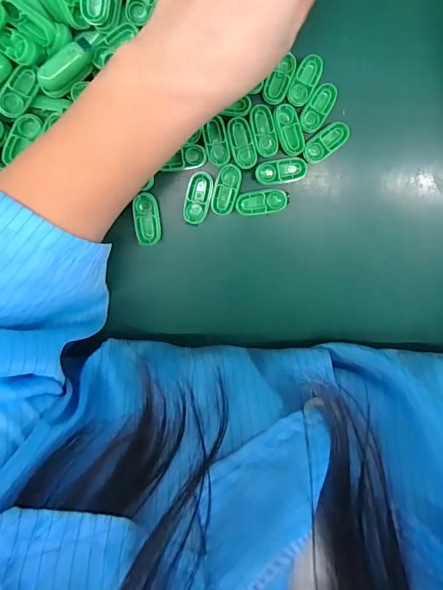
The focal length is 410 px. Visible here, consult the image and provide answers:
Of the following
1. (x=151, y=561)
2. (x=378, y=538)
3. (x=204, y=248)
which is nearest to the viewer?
(x=151, y=561)

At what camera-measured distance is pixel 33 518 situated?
16.9 cm

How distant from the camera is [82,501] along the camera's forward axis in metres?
0.19

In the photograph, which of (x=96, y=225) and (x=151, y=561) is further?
(x=96, y=225)

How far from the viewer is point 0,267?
0.20m

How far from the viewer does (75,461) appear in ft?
0.65

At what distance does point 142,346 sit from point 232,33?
189mm

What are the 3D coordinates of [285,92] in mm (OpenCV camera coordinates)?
(42, -135, 238)

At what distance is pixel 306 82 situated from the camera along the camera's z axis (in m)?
0.23

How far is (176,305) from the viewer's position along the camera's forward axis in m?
0.32

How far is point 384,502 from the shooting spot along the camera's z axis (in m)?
0.21

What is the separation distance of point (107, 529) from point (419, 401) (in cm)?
17.1

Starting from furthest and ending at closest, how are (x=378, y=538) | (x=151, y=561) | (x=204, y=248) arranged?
1. (x=204, y=248)
2. (x=378, y=538)
3. (x=151, y=561)

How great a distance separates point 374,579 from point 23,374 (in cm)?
17.6

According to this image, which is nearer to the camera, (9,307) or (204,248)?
(9,307)

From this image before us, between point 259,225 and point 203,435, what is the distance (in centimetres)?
17.3

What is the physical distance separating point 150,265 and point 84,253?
8.9cm

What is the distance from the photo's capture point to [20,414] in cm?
20.5

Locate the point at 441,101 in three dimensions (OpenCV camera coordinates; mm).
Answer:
(172, -153, 272)

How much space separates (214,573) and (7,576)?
2.93 inches

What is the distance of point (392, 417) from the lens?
0.24m

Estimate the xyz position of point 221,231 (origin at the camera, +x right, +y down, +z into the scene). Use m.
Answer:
(0.002, -0.058, 0.330)
